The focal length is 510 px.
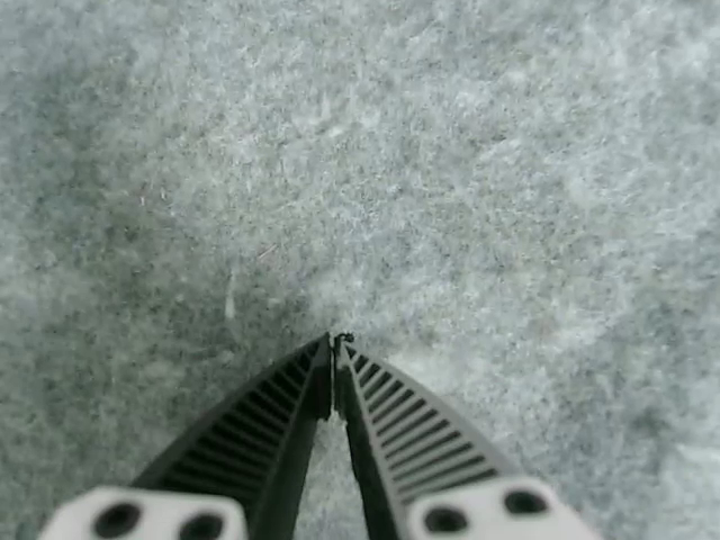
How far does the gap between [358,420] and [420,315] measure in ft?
0.117

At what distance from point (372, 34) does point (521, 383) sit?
0.099 m

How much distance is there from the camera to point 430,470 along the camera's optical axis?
83 millimetres

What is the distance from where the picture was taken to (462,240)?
0.425ft

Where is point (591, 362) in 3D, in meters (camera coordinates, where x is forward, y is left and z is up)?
(0.125, -0.057, -0.023)

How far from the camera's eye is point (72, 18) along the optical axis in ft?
0.494

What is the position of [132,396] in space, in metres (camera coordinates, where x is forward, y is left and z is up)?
(0.136, 0.061, -0.034)

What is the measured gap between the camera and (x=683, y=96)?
0.130 metres

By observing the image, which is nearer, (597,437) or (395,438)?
(395,438)

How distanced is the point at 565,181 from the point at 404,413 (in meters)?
0.073

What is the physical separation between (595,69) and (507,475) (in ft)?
0.346

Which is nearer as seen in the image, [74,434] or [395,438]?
[395,438]

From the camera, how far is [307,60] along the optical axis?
0.138 metres

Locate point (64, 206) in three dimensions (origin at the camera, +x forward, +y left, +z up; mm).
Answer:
(143, 83, 18)

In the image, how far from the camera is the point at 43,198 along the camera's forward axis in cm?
14.4

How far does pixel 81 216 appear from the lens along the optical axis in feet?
0.465

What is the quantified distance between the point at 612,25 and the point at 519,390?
0.098 metres

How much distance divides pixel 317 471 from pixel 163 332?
5.5 centimetres

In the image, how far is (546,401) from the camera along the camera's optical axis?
125 mm

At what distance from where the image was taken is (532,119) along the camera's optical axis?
0.131m

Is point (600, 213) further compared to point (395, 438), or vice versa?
point (600, 213)
